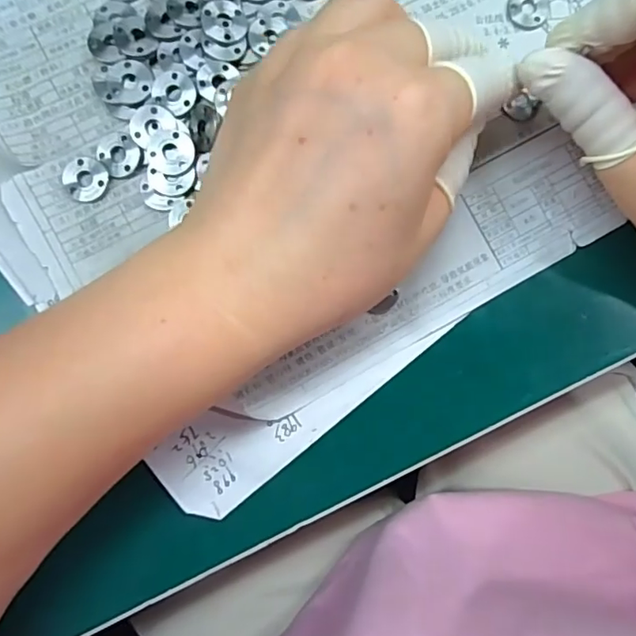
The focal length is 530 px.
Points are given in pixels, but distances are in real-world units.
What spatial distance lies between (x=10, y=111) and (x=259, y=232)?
130 mm

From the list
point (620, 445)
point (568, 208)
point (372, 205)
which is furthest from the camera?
point (620, 445)

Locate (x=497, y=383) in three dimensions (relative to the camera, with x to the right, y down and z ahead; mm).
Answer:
(72, 26, 204)

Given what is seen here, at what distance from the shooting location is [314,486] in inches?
8.13

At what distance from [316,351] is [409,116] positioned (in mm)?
102

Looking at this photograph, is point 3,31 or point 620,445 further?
point 620,445

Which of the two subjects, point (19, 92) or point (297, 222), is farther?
point (19, 92)

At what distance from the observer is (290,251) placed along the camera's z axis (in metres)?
0.145

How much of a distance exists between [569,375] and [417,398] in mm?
62

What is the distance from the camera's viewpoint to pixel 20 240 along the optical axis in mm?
212

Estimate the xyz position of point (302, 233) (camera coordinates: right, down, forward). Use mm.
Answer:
(-3, -23, 144)

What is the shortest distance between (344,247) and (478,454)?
13.23 inches

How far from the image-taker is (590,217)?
0.201 m

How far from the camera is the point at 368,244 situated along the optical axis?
14.4cm

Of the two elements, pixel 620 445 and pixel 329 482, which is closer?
pixel 329 482

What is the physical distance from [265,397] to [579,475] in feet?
0.962

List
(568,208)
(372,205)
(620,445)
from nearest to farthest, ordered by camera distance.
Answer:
(372,205) → (568,208) → (620,445)

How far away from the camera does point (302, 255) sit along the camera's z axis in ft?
0.477

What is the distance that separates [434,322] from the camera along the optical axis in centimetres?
20.5

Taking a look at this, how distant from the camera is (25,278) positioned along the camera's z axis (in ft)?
0.690

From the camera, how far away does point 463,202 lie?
0.206 metres

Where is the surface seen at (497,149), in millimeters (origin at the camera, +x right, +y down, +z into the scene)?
(74, -68, 206)

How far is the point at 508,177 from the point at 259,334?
0.409ft
